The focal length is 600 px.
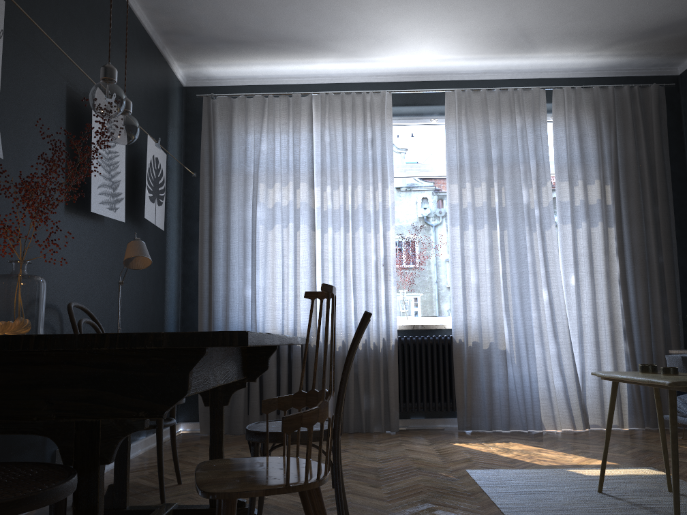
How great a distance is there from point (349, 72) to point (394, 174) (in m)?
0.95

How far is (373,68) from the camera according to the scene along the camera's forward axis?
5.14 m

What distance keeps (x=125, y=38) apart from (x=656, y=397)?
371 cm

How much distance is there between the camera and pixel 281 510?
254 centimetres

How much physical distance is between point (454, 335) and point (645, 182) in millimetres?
1987

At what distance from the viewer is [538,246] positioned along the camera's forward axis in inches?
192

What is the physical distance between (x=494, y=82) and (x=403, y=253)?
1728 mm

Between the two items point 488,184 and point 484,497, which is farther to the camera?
point 488,184

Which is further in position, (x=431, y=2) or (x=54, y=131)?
(x=431, y=2)

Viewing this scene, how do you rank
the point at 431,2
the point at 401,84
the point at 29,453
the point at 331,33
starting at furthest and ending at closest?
the point at 401,84 > the point at 331,33 > the point at 431,2 > the point at 29,453

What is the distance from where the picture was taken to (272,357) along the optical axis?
188 inches

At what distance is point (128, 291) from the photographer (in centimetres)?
390

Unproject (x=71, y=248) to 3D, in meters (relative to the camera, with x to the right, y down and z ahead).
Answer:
(-1.40, -0.04, 3.12)

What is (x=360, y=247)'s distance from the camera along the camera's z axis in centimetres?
490

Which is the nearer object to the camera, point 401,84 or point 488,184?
point 488,184

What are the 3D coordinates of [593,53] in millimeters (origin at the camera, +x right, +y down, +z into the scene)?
(2031, -1659, 4937)

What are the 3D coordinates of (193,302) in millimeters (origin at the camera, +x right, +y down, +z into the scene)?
(-1254, 373, 5040)

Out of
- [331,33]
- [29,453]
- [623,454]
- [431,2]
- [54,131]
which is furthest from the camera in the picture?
[331,33]

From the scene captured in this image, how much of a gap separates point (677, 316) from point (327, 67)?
3.47 metres

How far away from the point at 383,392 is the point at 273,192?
1844 mm

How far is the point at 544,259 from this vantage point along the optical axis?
15.8 ft

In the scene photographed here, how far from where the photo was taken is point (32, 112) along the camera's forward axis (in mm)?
2773

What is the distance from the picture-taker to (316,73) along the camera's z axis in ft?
17.1
